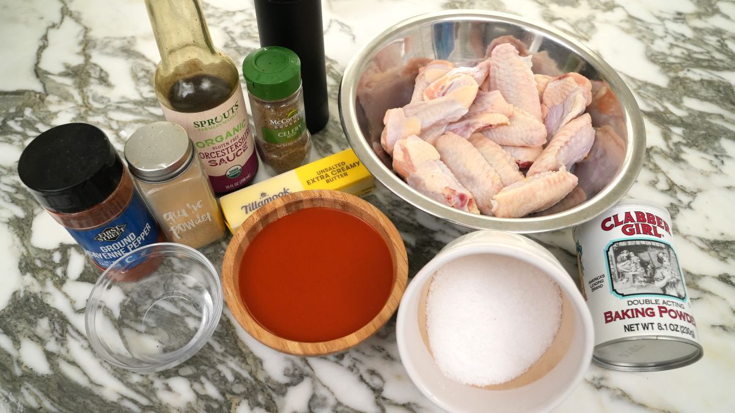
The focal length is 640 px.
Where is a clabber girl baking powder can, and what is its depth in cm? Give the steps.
Pixel: (636, 288)
Opposite edges: (616, 205), (655, 369)
Size in the image = √((655 - 616)² + (369 - 205)²) = 169 px
Actual size ≈ 10.4 cm
Depth = focal length × actual size / size in the image = 640 × 10.4 / 169 = 39.4 cm
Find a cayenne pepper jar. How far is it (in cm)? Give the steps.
Pixel: (87, 191)
Opposite edges: (41, 133), (133, 248)
Size in the image = √((133 - 41)² + (248 - 133)²) = 147 px
Actual size ≈ 8.6 cm
Depth = focal length × actual size / size in the image = 640 × 8.6 / 147 = 37.4 cm
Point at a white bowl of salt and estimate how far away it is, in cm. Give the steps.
Pixel: (495, 326)
Opposite edges: (399, 307), (591, 347)
Size in the image = √((591 - 399)² + (347 - 307)²) = 196 px
Actual size ≈ 11.6 cm
Depth = focal length × actual size / size in the image = 640 × 11.6 / 196 = 37.9 cm
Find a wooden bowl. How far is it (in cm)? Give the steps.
Pixel: (288, 209)
Opposite edges: (225, 290), (403, 242)
Size in the image = √((403 - 225)² + (290 - 242)²) = 184 px
Actual size ≈ 11.5 cm
Depth = focal length × actual size / size in the image = 640 × 11.5 / 184 = 40.0 cm
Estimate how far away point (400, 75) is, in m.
0.509
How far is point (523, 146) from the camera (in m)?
0.472
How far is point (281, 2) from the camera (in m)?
0.410
